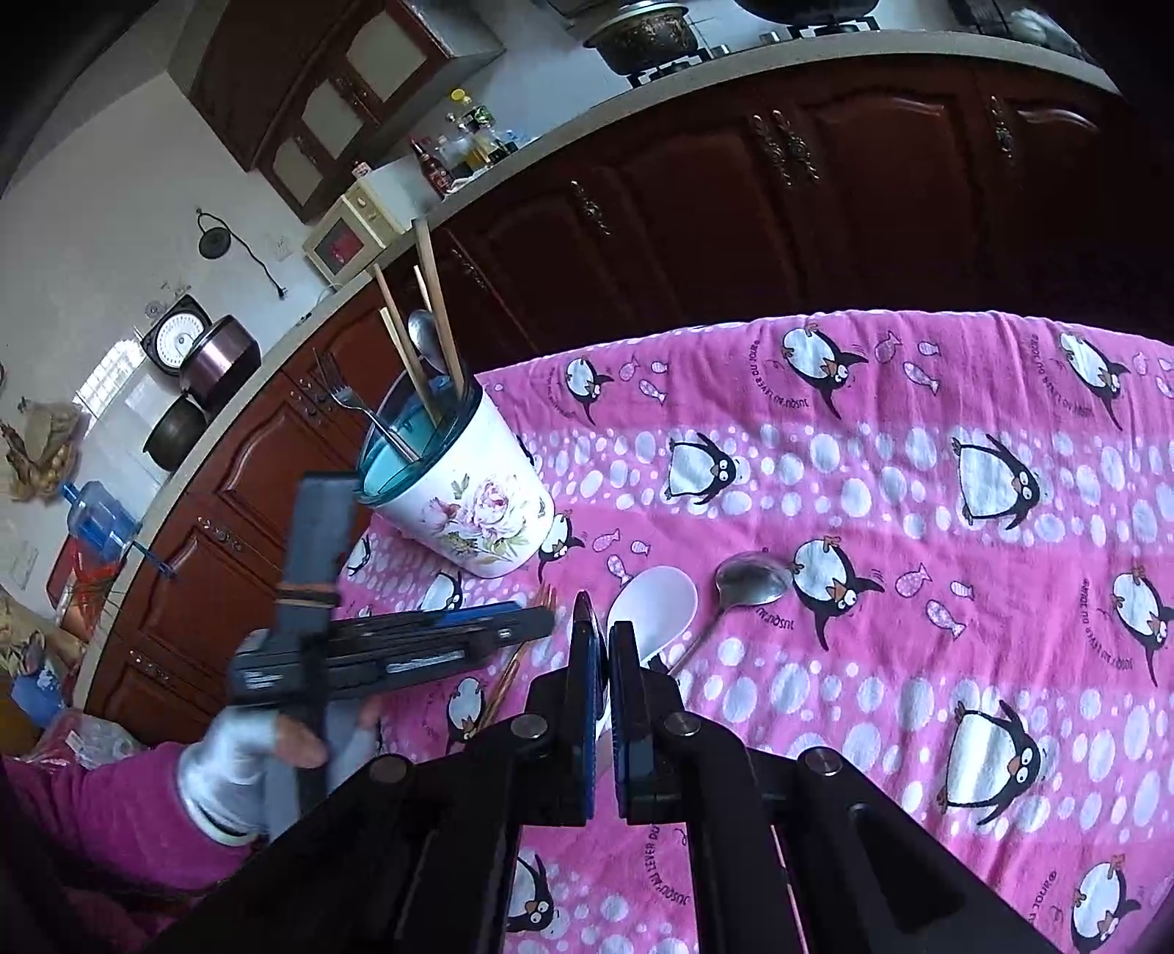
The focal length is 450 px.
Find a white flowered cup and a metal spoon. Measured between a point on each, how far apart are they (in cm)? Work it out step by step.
White flowered cup: at (478, 505), depth: about 29.2 cm
Metal spoon: at (422, 323), depth: about 25.9 cm
Difference across the image: about 12.3 cm
Depth difference = 29.2 - 25.9 = 3.3 cm
Total distance = sqrt(difference across the image^2 + depth difference^2) = sqrt(12.3^2 + 3.3^2) = 12.7 cm
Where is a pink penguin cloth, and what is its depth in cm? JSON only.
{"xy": [960, 485], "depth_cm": 18.4}
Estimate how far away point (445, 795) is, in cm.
6.6
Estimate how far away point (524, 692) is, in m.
0.26
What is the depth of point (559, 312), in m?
1.08
